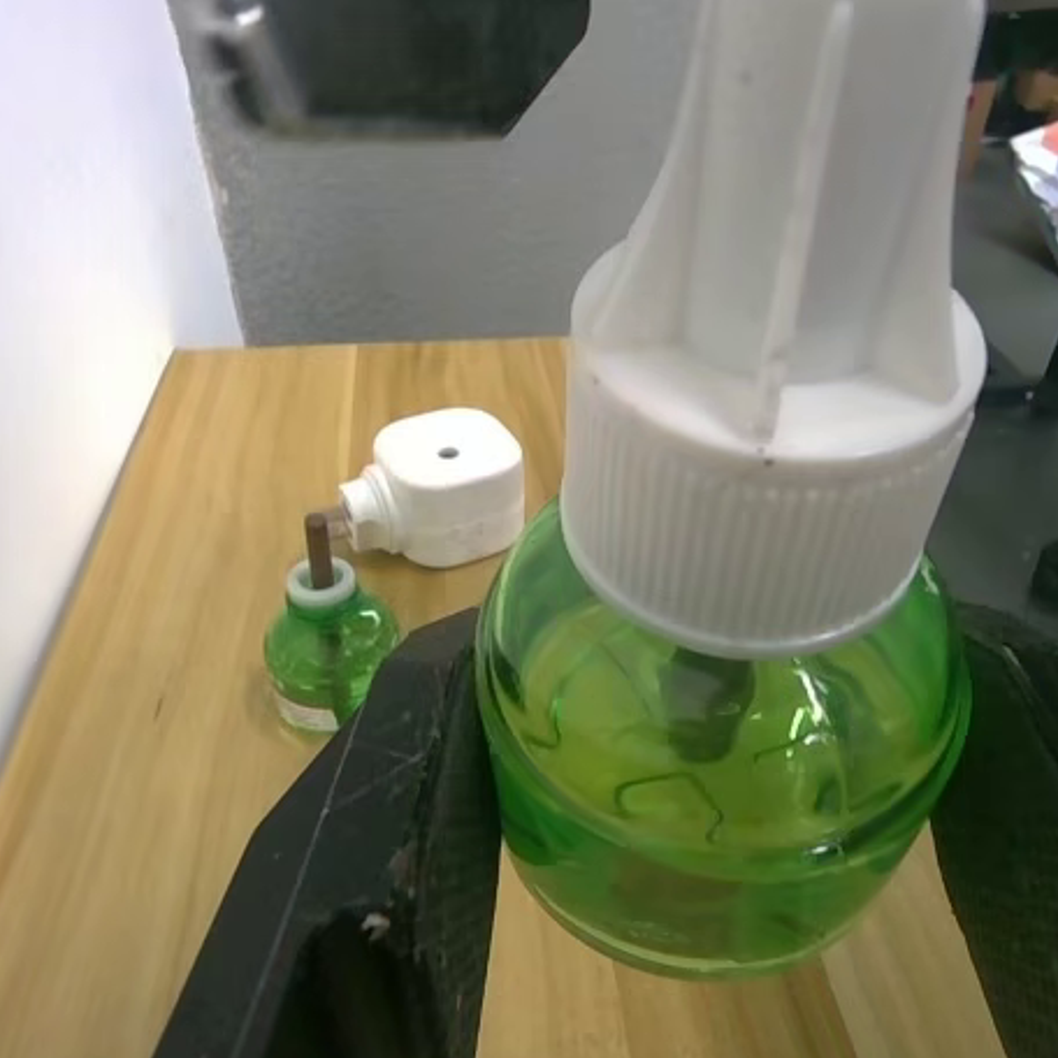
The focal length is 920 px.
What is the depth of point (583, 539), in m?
0.065
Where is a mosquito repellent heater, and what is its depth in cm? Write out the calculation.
Location: (441, 486)
Edge pixels: (342, 505), (523, 475)
Size in the image = √((523 − 342)² + (505 − 475)²) = 183 px
True size ≈ 6.6 cm
Distance = focal length × true size ÷ size in the image = 920 × 6.6 ÷ 183 = 33.2 cm
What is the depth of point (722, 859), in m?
0.070
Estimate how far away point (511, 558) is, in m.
0.079
